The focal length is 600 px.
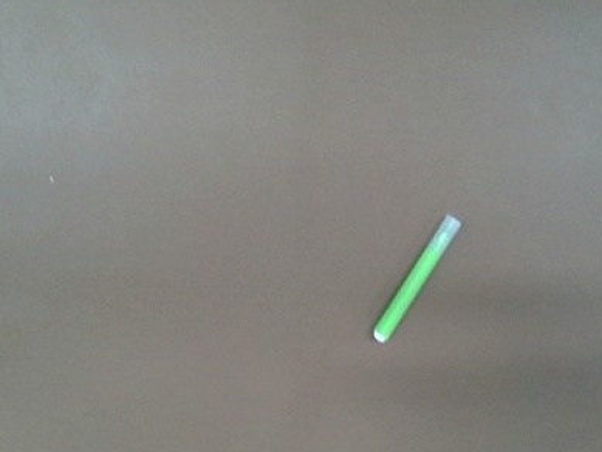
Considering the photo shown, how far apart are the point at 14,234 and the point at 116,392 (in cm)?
17.7

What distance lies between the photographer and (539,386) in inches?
22.54

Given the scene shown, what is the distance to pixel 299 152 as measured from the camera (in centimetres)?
54.7

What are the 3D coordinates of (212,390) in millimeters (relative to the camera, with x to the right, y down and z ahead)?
(-86, 161, 571)

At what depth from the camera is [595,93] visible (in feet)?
1.781

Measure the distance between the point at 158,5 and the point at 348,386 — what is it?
0.385m

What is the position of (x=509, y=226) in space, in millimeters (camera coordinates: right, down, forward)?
(193, 1, 555)

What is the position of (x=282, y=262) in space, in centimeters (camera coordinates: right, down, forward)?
(-1.7, 3.5, 55.8)

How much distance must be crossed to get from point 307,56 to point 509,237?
9.70 inches

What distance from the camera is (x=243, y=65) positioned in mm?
539

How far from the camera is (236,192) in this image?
1.807ft

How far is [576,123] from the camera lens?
0.545 meters

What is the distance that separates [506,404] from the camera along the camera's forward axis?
57.4 cm

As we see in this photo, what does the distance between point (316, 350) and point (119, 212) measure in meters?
0.224

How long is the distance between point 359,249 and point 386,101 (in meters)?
0.134

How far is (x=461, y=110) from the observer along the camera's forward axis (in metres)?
0.544

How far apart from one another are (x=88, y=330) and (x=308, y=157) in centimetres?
26.5

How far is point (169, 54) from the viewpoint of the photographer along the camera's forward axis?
538 millimetres
